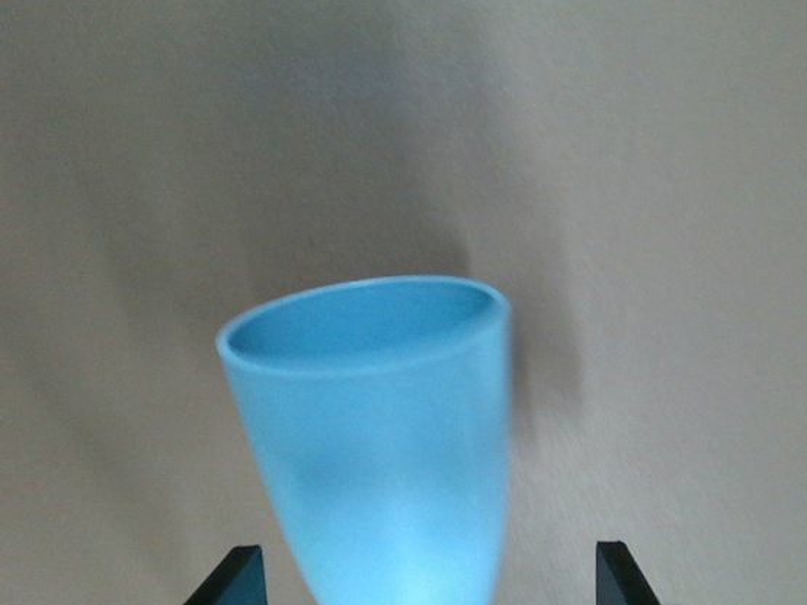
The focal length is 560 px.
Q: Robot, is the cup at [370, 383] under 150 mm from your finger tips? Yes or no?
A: yes
